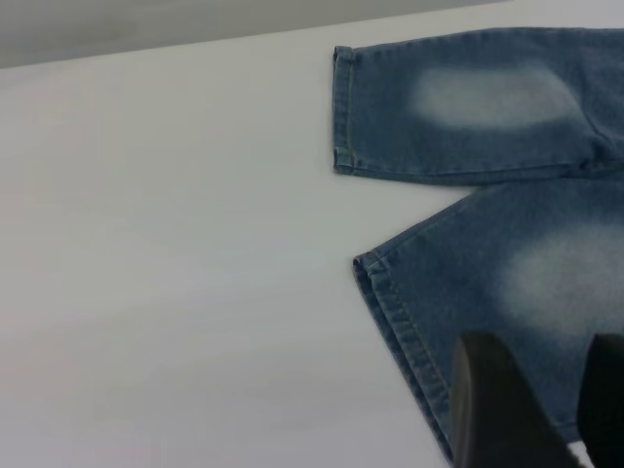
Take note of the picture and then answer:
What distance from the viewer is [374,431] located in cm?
45.8

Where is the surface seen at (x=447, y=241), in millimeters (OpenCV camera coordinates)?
(117, 1, 546)

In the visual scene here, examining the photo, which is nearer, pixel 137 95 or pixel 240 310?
pixel 240 310

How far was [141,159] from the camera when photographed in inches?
24.18

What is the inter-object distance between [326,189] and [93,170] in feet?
0.78

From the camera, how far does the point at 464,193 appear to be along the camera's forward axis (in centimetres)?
58.4

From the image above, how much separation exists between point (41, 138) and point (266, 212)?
260mm

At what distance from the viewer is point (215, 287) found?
531mm

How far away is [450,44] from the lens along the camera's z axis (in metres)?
0.69

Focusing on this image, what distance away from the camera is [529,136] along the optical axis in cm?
60.9

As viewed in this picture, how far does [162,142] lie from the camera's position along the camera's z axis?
2.056 ft

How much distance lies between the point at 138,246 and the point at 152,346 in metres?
0.10

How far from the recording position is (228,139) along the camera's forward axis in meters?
0.63

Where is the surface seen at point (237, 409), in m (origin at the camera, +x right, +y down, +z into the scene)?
(-0.064, 0.133, 0.470)

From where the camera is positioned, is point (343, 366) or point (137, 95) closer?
point (343, 366)

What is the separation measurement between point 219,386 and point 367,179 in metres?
0.25

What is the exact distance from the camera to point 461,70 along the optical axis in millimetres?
673

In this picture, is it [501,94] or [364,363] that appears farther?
[501,94]

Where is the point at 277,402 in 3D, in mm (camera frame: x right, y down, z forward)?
(-33, 128, 473)

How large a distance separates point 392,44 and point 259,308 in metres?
0.37

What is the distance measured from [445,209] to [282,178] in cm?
16.2
